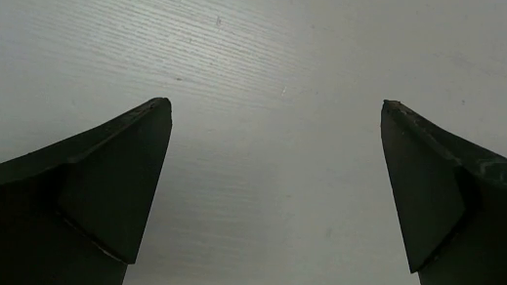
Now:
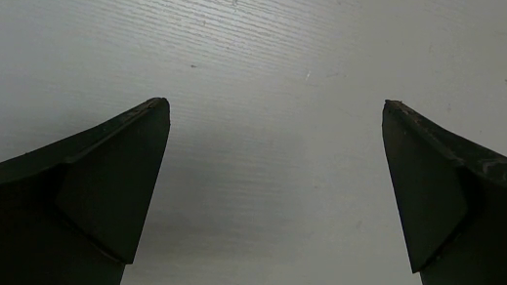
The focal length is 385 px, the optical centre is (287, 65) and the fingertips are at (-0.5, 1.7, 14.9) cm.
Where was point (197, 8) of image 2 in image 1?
[184, 26]
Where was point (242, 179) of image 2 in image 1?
[220, 185]
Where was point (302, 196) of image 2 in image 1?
[276, 204]
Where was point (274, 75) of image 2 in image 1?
[252, 90]
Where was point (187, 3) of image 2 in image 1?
[175, 21]
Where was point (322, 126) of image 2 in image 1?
[297, 138]
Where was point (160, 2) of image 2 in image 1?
[151, 19]
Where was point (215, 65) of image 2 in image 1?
[198, 79]
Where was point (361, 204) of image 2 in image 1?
[332, 213]
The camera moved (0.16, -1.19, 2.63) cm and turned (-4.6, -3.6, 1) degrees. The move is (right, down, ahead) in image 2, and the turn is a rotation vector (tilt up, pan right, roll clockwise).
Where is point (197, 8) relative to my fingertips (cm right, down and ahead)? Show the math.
In image 1: (184, 26)
Lens distortion: small
Without the rotation = (184, 26) rotated by (4.6, 3.6, -1) degrees = (208, -3)
Parallax in x = 208 − 197 = 11 px
Pixels from centre = 208 − 287 = -79 px
Depth = (focal length × move right − pixels from centre × move ahead) / parallax = (385 × 0.16 − (-79) × 2.63) / 11 = (61.6 − (-207.77)) / 11 = 269.37 / 11 = 24.5 cm
Right of the camera = (x − centre x) × depth / focal length = (197 − 287) × 24.5 / 385 = -5.7 cm
Down from the camera = (y − centre y) × depth / focal length = (8 − 65) × 24.5 / 385 = -3.6 cm
From the fingertips = (right, down, depth) − fingertips = (-5.7, -3.6, 24.5) − (-0.5, 1.7, 14.9) = (-5.2, -5.3, 9.6) cm
Between the fingers? no
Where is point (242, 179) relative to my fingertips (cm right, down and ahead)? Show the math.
In image 1: (220, 185)
Lens distortion: small
Without the rotation = (220, 185) rotated by (4.6, 3.6, -1) degrees = (248, 152)
Parallax in y = 152 − 179 = -27 px
Pixels from centre = 152 − 65 = 87 px
Depth = (focal length × move down − pixels from centre × move ahead) / parallax = (385 × (-1.19) − 87 × 2.63) / (-27) = (-458.15 − 228.81) / (-27) = -686.96 / (-27) = 25.4 cm
Right of the camera = (x − centre x) × depth / focal length = (242 − 287) × 25.4 / 385 = -3.0 cm
Down from the camera = (y − centre y) × depth / focal length = (179 − 65) × 25.4 / 385 = 7.5 cm
From the fingertips = (right, down, depth) − fingertips = (-3.0, 7.5, 25.4) − (-0.5, 1.7, 14.9) = (-2.5, 5.8, 10.5) cm
Between the fingers? no
